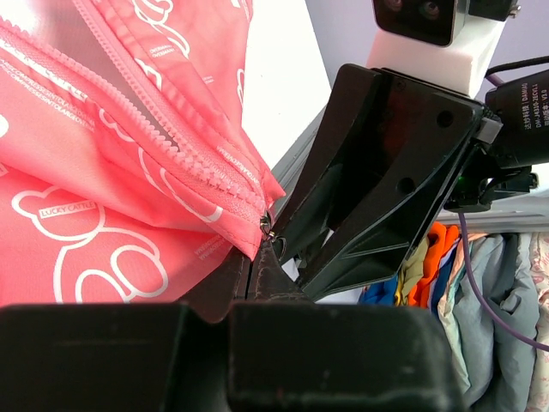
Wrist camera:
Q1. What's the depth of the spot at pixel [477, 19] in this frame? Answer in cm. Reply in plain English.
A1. Looks like 14.9cm.

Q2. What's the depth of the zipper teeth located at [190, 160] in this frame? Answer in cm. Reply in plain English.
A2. Looks like 13.7cm.

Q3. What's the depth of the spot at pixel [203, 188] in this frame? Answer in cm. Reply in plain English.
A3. Looks like 13.5cm.

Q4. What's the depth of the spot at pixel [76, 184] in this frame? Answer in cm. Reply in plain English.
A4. Looks like 14.6cm.

